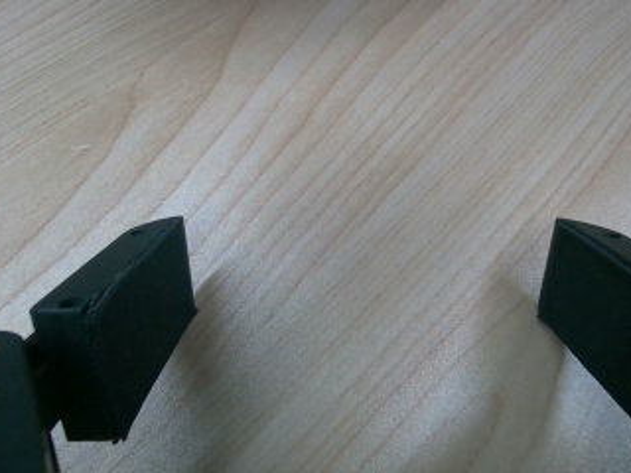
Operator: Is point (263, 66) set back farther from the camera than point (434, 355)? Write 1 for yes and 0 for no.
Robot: 1
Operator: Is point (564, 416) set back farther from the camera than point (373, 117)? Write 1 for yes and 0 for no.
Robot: 0
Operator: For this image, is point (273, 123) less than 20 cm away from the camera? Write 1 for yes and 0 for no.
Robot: 1
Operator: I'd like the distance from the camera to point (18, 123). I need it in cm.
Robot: 12.9 cm
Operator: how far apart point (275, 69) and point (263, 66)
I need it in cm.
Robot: 0.4 cm
